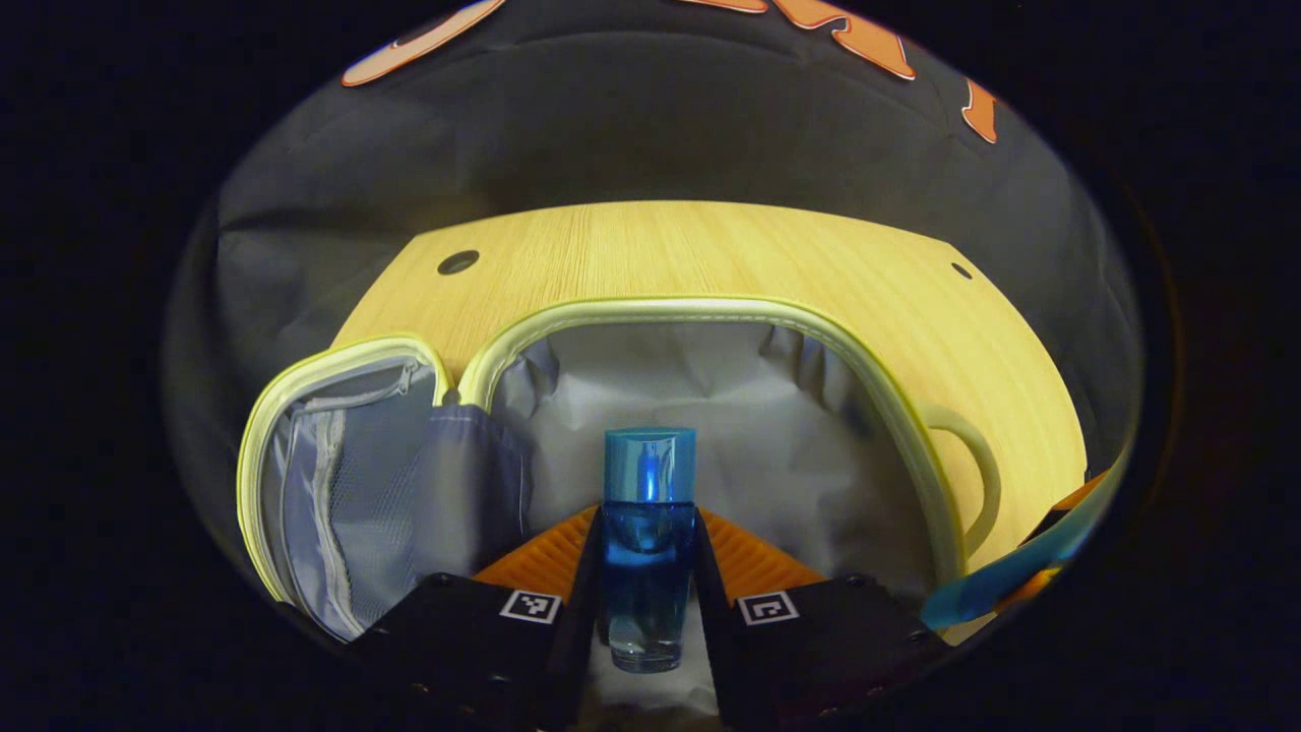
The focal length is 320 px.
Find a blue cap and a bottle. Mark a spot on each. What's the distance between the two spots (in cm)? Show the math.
Blue cap: pixel (647, 450), depth ≈ 13.5 cm
Bottle: pixel (647, 509), depth ≈ 12.5 cm
Gap across the image ≈ 2.7 cm
Depth gap = 13.5 - 12.5 = 1.0 cm
Distance = √(gap across the image² + depth gap²) = √(2.7² + 1.0²) = 2.9 cm
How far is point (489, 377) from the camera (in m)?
0.157
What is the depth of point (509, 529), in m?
0.126
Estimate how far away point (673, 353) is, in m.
0.199
